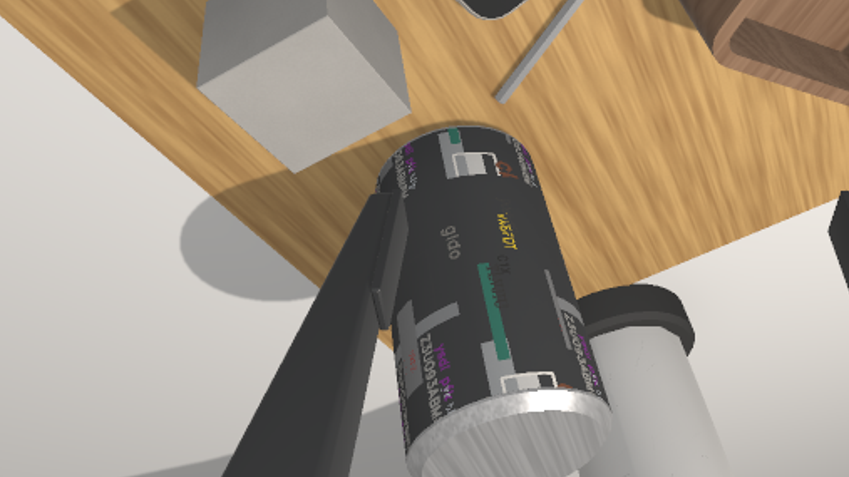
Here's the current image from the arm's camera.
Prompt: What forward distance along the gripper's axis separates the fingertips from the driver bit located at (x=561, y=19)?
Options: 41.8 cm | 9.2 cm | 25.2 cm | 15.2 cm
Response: 15.2 cm

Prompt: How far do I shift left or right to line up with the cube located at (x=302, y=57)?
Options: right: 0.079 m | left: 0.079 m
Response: left: 0.079 m

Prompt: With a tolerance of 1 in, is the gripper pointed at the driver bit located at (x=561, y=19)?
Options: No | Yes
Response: No

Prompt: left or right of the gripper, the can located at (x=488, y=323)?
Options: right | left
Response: left

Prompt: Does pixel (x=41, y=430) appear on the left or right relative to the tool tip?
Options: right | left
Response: left

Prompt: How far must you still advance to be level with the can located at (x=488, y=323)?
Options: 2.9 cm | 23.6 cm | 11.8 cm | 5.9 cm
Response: 5.9 cm

